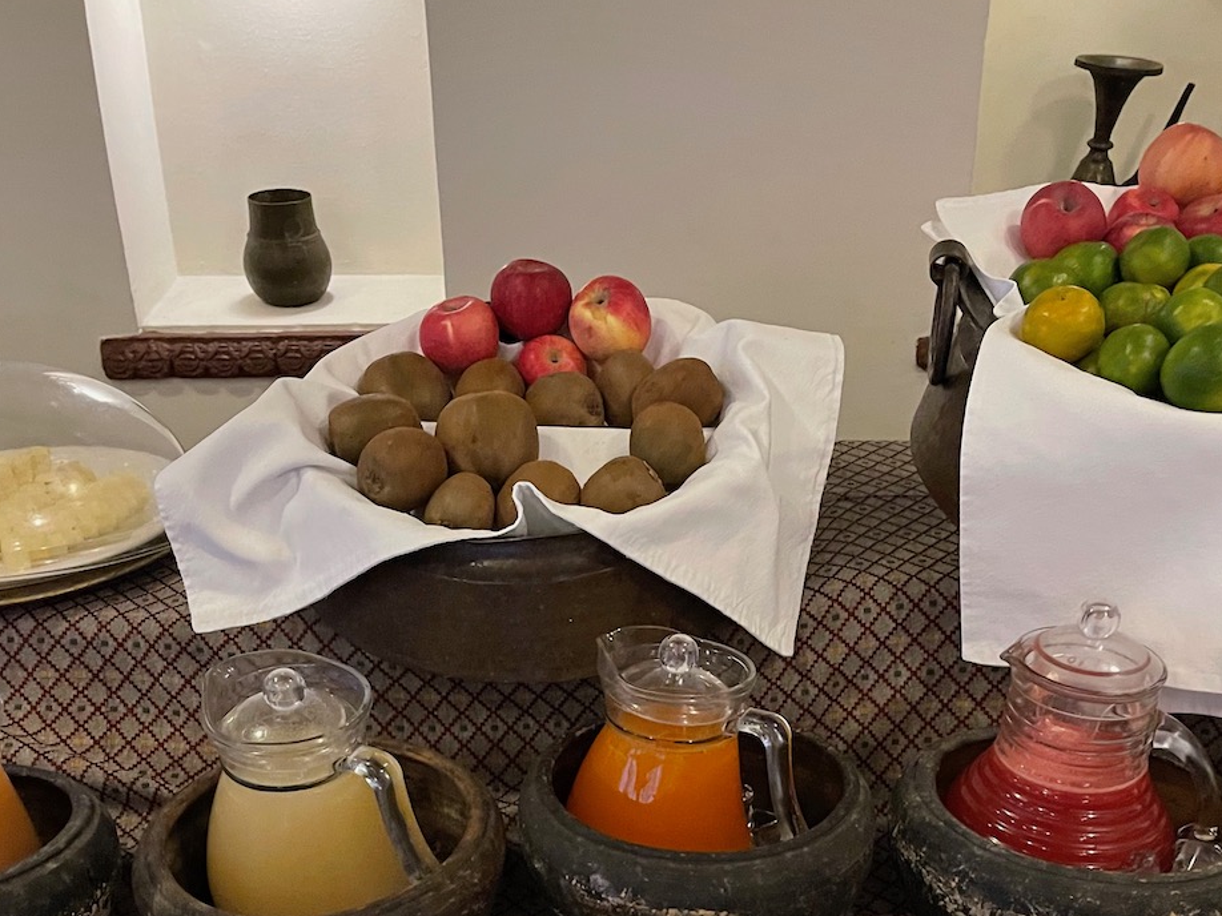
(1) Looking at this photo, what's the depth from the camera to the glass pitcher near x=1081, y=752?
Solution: 1.14m
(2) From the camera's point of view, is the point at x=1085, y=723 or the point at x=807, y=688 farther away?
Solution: the point at x=807, y=688
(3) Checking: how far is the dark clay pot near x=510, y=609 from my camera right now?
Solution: 1.21m
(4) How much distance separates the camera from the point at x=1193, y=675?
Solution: 1.22m
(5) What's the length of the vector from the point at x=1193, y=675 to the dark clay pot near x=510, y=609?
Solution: 0.47m
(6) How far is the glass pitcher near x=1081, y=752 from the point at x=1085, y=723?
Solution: 0.02m
